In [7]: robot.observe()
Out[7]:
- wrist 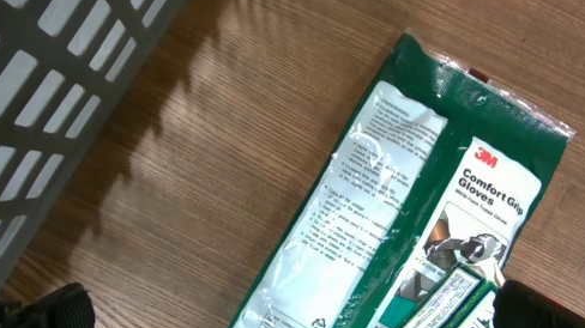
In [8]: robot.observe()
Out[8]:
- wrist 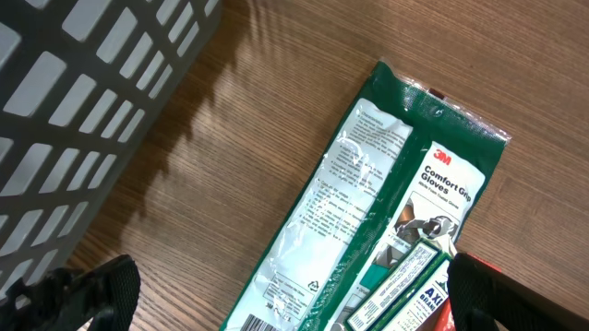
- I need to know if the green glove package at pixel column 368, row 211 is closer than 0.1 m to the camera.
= no
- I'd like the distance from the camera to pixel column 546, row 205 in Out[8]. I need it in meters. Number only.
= 0.260
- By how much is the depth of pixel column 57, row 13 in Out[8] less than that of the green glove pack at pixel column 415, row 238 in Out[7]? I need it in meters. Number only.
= 0.127
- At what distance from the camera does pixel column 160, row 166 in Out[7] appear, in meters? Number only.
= 0.256
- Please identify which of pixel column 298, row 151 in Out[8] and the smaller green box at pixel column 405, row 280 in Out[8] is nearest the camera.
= smaller green box at pixel column 405, row 280 in Out[8]
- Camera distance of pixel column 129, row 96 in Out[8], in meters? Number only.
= 0.179
